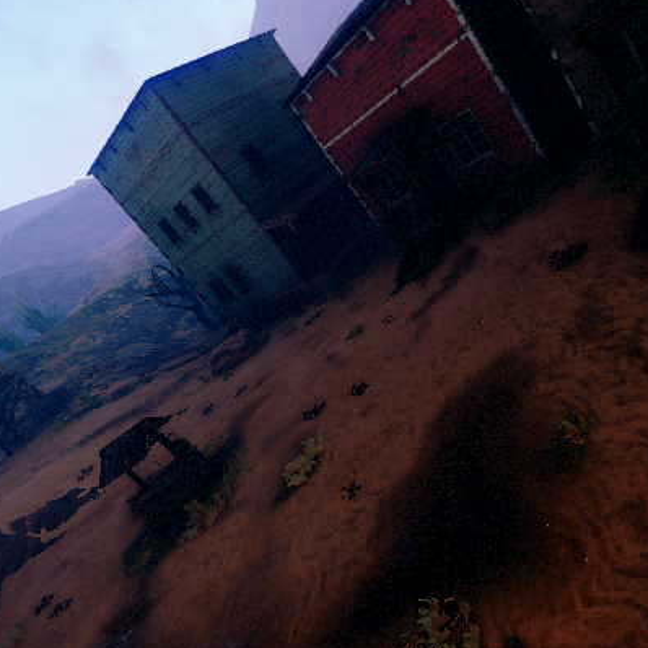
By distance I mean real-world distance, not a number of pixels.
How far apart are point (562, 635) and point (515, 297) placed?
282 inches

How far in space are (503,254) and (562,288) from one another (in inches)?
128

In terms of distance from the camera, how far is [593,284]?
8.99m

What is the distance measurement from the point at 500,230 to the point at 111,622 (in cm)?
1278

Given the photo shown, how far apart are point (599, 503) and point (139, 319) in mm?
46663

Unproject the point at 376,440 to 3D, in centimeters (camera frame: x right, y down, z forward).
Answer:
(102, 216, 977)

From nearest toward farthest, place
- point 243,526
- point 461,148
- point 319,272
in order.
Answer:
1. point 243,526
2. point 461,148
3. point 319,272

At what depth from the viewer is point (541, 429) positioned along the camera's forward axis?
22.9 ft

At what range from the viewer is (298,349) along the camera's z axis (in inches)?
742

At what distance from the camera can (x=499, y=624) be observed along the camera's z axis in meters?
5.19

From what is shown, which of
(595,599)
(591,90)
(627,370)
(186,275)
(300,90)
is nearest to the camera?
(595,599)

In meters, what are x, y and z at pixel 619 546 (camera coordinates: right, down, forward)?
(2.90, 2.18, 4.91)

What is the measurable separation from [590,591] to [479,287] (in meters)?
8.42

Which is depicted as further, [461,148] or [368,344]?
[461,148]

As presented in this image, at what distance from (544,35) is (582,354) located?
860cm

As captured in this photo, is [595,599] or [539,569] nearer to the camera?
[595,599]

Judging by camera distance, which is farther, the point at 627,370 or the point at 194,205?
the point at 194,205

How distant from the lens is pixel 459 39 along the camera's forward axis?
13560 millimetres

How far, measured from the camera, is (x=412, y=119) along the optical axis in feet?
51.9

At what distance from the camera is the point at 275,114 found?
81.5 feet

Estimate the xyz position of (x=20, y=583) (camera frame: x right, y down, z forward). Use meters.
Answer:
(-9.42, 8.12, 17.85)

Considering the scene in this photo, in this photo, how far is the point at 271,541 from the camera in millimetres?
9438

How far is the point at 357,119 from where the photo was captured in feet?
58.9
